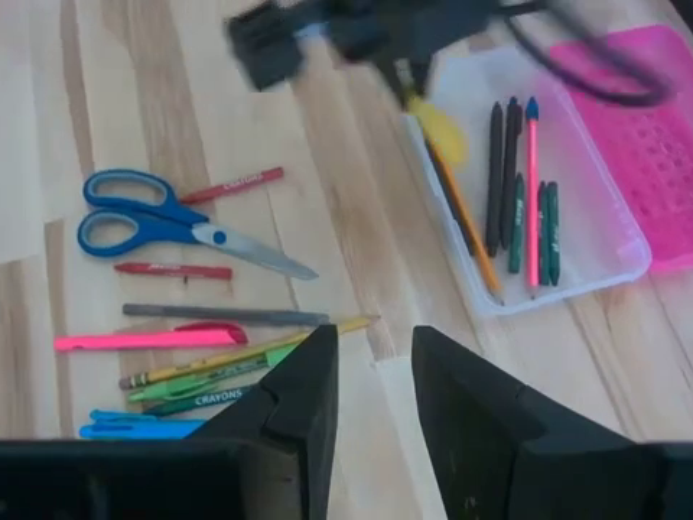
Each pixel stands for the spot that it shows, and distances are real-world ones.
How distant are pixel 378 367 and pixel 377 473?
0.231 feet

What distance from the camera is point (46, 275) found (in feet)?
1.142

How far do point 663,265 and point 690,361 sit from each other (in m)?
0.075

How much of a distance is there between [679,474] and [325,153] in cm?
38.2

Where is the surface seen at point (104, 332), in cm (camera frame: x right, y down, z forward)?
(-17.7, 5.3, 33.6)

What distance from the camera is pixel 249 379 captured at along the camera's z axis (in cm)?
33.0

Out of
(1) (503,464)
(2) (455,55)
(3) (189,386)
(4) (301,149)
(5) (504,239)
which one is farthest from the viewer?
(2) (455,55)

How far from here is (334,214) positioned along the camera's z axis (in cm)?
38.1

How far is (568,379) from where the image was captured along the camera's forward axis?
0.347 meters

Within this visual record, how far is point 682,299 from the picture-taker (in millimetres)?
374

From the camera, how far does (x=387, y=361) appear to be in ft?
1.126

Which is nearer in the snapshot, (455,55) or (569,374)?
(569,374)

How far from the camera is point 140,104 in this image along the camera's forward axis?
1.336ft

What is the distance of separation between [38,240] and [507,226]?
14.52 inches

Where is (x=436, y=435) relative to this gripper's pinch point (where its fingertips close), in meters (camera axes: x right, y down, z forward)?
(0.010, 0.014, -0.021)

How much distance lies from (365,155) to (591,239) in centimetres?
19.4

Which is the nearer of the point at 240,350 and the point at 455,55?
the point at 240,350

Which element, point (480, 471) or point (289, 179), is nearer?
point (480, 471)

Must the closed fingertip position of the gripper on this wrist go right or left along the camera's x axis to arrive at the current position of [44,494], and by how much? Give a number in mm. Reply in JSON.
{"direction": "left", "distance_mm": 31}

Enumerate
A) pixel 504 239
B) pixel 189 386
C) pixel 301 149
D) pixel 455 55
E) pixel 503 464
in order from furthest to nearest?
1. pixel 455 55
2. pixel 301 149
3. pixel 504 239
4. pixel 189 386
5. pixel 503 464

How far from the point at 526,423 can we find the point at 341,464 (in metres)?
0.280

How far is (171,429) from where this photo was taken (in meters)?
0.312

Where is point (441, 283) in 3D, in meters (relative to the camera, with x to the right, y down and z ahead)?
(0.073, 0.018, 0.366)

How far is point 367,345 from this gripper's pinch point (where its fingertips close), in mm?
241

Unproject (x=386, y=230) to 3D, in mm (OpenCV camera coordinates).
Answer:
(31, -24, 379)

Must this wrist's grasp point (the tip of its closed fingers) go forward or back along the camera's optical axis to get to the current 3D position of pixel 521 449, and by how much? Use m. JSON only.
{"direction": "back", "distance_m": 0.051}

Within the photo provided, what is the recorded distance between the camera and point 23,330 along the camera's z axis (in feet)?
1.092
